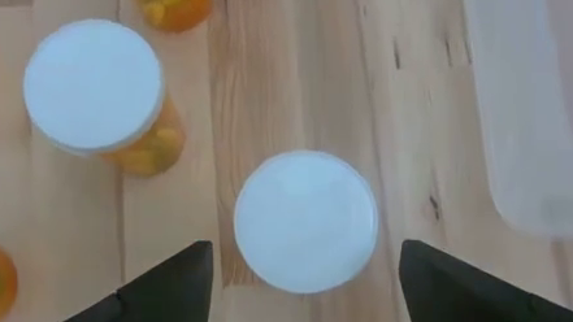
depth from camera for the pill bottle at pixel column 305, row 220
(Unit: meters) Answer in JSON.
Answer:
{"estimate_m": 0.128}
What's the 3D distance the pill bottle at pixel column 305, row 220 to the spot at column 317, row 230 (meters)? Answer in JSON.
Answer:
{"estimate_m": 0.005}
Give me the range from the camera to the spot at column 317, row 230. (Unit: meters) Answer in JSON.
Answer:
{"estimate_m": 0.128}
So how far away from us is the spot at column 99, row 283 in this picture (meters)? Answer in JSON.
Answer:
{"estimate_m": 0.184}
